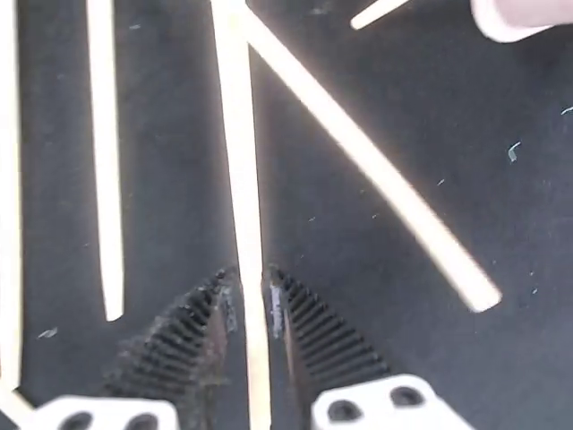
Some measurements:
(1) Give me the direct distance from point (x=149, y=378) to point (x=209, y=295). Use millimeters. Digits only.
Solution: 31
(2) Checking: how far is point (x=209, y=295) from my camera right now, in millimeters? Digits only.
Solution: 112
(3) Compute the depth of point (x=432, y=224) in camera coordinates. Use millimeters. Digits only.
Solution: 198
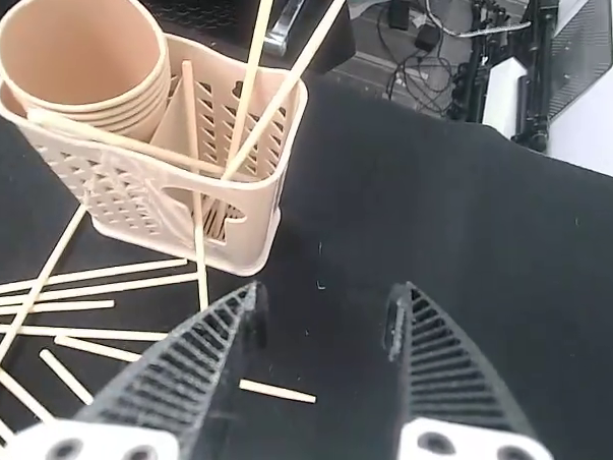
(4) Give me the direct distance from point (x=279, y=227) to point (x=581, y=388). Use millimeters. Digits only.
Solution: 274
(5) Checking: how far is point (x=279, y=227) from my camera right now, in millimeters? Digits only.
Solution: 387
(6) Compute the depth of point (x=55, y=209) in camera coordinates. Use millimeters. Digits only.
Solution: 369
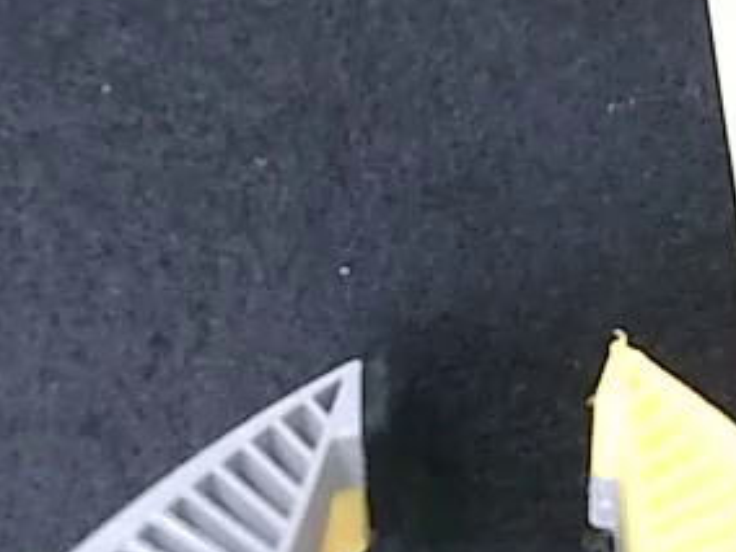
(7) Give me the direct distance from point (x=555, y=423) to point (x=721, y=229). Use millimeters. Digits only.
Solution: 27
(8) Checking: how far is point (x=612, y=330) from my camera right now, in millimeters? Digits only.
Solution: 123
(9) Compute the depth of point (x=369, y=40) in camera coordinates. Use millimeters. Digits only.
Solution: 122
